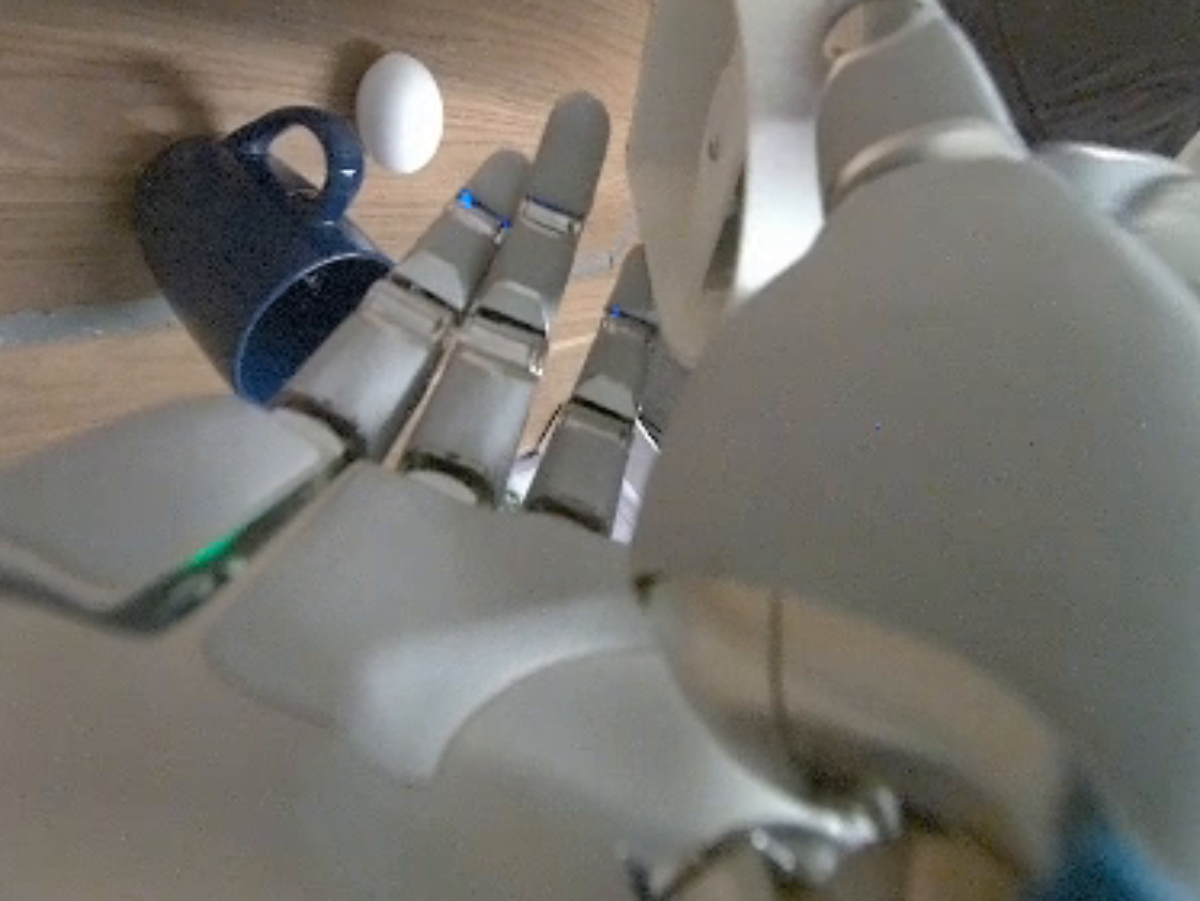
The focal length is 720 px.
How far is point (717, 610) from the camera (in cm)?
6.0
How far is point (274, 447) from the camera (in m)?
0.08
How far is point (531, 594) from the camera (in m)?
0.07
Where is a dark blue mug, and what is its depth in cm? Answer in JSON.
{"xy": [267, 264], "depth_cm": 28.2}
